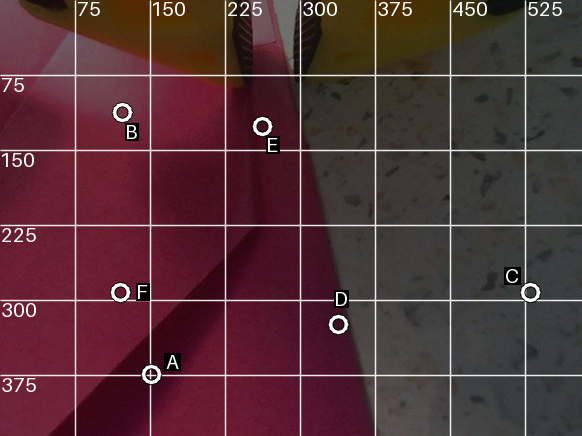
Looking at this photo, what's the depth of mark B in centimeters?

~10.2 centimetres

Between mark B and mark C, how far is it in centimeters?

~8.3 centimetres

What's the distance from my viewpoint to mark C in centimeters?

~6.0 centimetres

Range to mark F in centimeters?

~8.1 centimetres

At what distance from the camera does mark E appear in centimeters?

~8.9 centimetres

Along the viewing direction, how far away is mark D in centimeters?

~6.9 centimetres

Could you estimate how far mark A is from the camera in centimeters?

~7.2 centimetres

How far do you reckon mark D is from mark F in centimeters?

~3.8 centimetres

